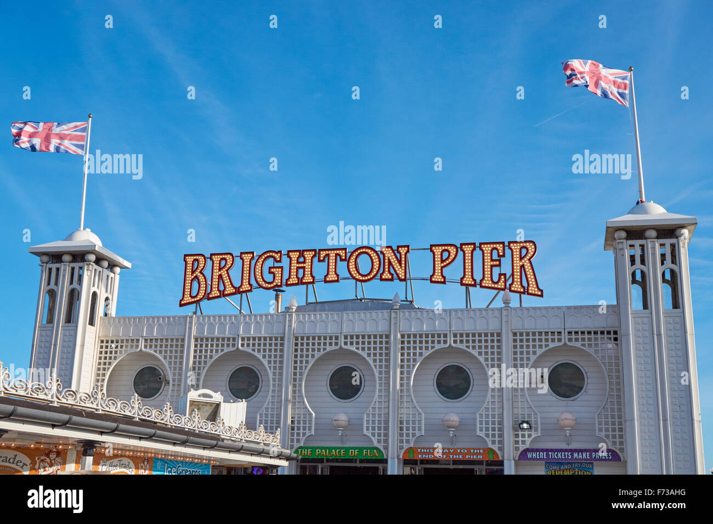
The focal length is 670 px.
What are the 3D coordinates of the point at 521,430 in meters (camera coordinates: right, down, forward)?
(7.06, 7.23, 28.86)

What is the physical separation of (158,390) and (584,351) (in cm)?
2038

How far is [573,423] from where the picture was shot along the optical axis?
1118 inches

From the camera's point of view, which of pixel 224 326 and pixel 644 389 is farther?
pixel 224 326

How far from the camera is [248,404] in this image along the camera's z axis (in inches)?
1282

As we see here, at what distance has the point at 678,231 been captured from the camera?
28.9 metres

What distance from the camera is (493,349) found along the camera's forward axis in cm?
3025

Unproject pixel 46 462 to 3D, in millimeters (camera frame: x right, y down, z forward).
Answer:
(-7341, 4751, 15953)

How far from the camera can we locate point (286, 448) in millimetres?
30516

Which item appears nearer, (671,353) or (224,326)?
(671,353)

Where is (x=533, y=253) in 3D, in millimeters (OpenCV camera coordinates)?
(8357, -389, 31844)

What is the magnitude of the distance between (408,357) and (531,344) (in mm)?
5521

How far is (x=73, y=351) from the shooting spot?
33.2 meters

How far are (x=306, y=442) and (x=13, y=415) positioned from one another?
63.1 feet

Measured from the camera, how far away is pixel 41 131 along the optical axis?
3159 centimetres

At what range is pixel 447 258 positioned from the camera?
3297cm

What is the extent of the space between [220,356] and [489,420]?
13301 mm

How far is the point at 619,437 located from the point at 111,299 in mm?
25594

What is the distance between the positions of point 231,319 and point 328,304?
6.46m

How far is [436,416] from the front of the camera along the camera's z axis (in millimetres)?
30422
